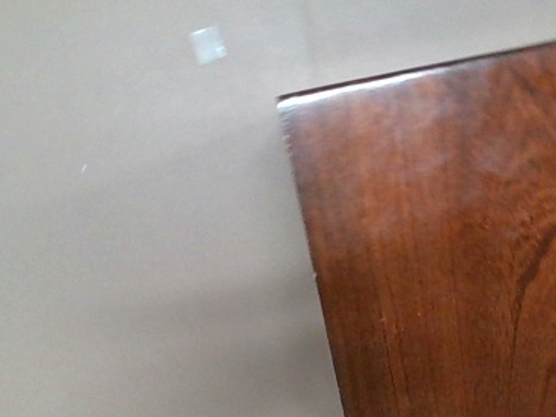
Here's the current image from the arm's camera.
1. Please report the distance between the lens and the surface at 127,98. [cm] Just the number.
56.6
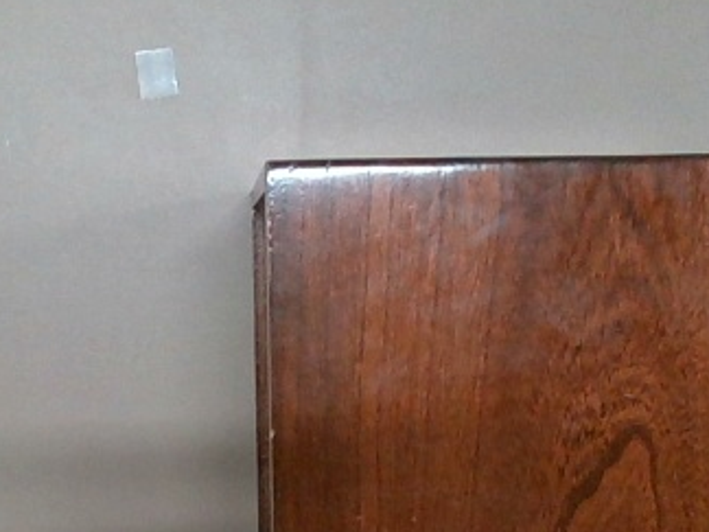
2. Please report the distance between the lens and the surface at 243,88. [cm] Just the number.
55.1
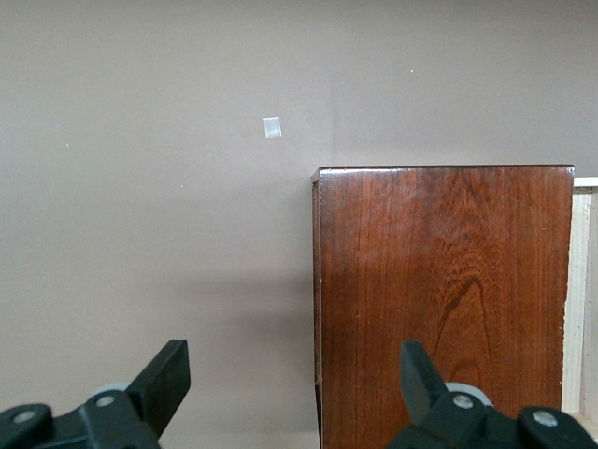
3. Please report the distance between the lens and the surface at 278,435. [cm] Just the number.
59.9
